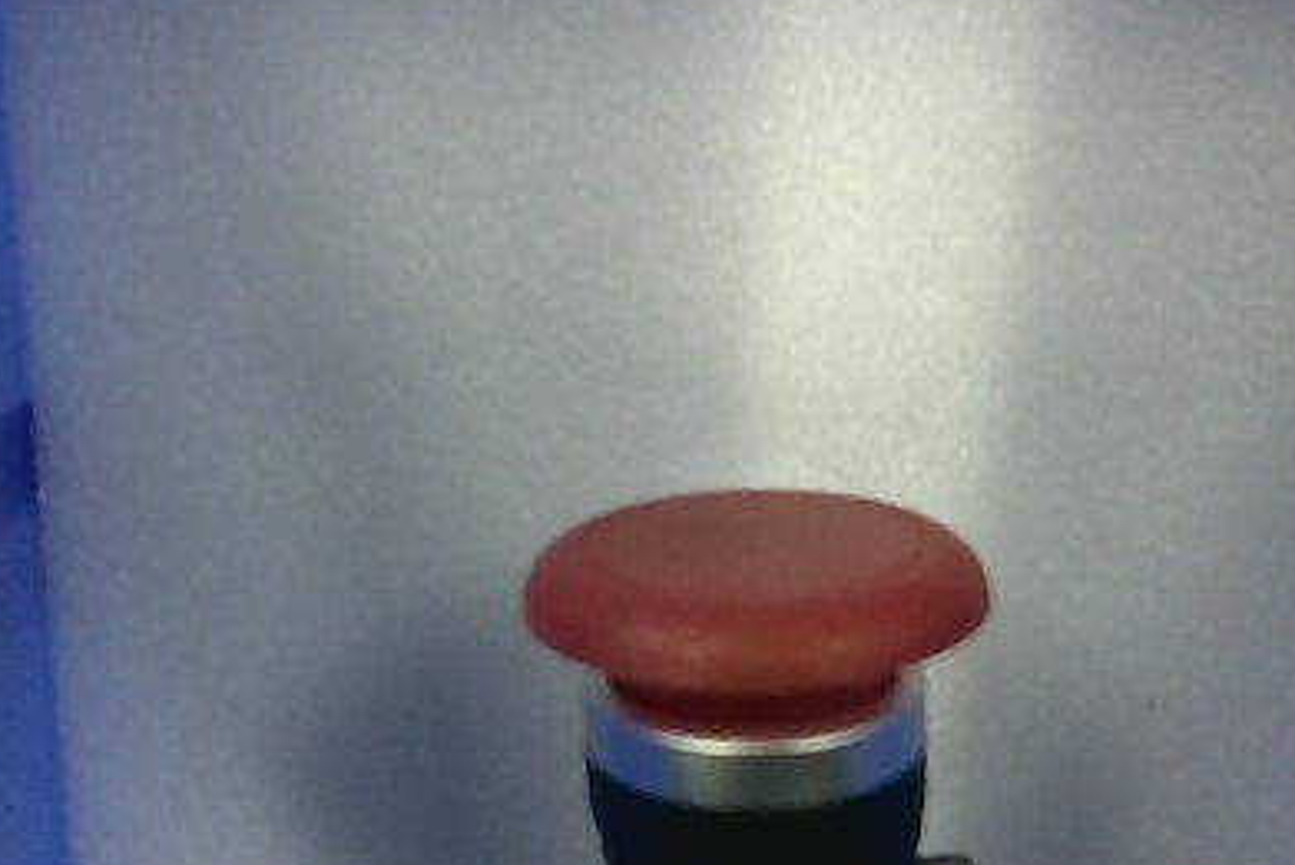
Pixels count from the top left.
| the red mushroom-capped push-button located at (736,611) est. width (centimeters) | 4 |
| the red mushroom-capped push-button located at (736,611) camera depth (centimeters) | 13 |
